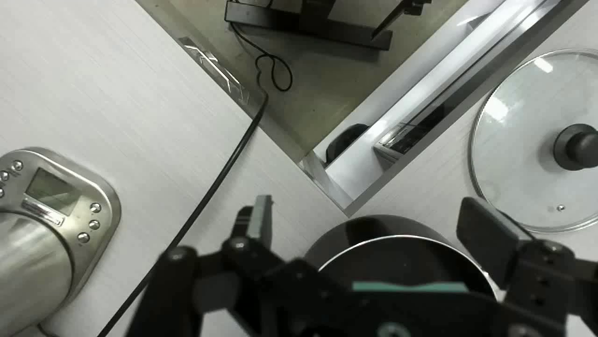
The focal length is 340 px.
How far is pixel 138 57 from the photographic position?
0.45 meters

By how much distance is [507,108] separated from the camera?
0.47 metres

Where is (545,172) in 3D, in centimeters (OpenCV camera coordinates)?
(34.4, 0.3, 48.3)

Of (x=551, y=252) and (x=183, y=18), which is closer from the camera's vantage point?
(x=551, y=252)

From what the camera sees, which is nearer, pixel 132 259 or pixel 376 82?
pixel 132 259

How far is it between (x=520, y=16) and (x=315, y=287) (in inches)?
40.89

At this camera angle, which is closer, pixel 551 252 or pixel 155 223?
pixel 551 252

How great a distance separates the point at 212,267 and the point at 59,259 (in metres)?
0.46

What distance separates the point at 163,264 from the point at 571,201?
577mm

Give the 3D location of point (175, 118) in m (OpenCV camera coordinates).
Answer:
(-0.169, -0.070, 0.464)

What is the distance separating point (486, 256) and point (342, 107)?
1.33m

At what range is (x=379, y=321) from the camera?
7.6 centimetres

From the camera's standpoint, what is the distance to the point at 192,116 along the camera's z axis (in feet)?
1.52

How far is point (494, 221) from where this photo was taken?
13.3 centimetres

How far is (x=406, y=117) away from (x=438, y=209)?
48.6cm

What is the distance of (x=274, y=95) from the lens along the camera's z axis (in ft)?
4.62

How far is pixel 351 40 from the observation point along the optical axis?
1.29 m

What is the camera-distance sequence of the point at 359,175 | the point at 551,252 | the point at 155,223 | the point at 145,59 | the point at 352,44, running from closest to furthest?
the point at 551,252, the point at 145,59, the point at 155,223, the point at 359,175, the point at 352,44

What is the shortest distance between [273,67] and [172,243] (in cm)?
105.0

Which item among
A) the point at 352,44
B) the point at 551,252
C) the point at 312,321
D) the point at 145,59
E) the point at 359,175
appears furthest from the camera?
the point at 352,44

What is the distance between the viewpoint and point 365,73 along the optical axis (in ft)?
4.60

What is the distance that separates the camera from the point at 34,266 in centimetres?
43.0

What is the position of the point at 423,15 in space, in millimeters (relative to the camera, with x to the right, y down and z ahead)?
(490, -613, 1364)
